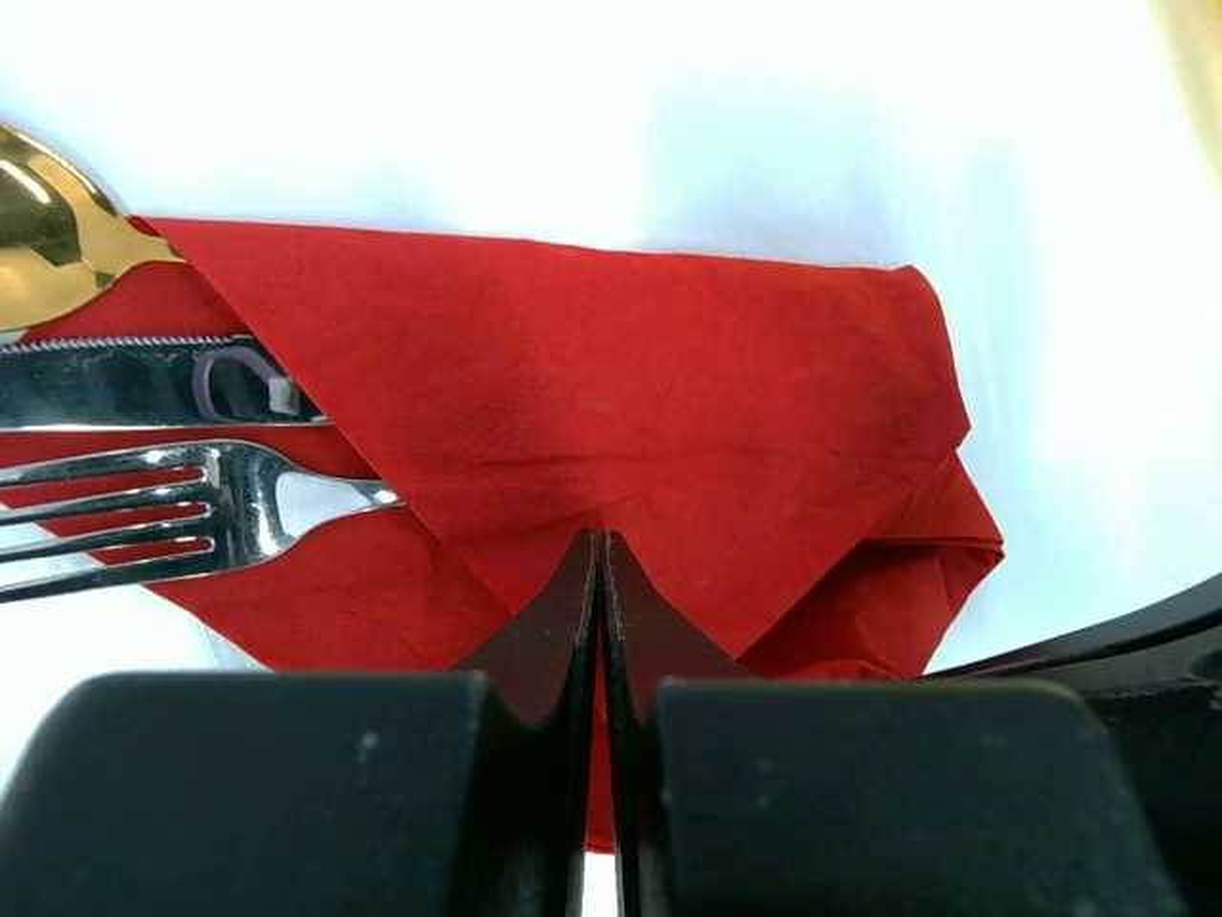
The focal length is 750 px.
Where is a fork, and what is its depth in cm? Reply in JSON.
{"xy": [256, 501], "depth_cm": 14.7}
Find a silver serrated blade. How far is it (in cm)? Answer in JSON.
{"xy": [73, 383], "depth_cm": 13.6}
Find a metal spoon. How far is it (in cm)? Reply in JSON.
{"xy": [69, 243], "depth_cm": 13.5}
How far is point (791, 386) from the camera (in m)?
0.156
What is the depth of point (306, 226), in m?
0.145
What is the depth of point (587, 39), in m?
0.163
